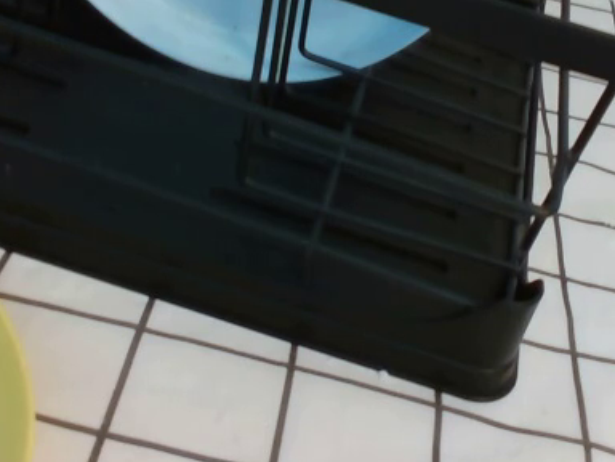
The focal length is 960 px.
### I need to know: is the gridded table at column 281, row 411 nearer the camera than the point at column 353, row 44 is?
yes

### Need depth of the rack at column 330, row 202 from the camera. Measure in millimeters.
375 millimeters

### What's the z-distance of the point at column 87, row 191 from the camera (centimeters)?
33.7 centimeters

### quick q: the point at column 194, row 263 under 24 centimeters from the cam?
no

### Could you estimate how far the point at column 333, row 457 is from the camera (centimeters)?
30.7 centimeters

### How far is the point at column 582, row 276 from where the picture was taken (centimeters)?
40.9 centimeters

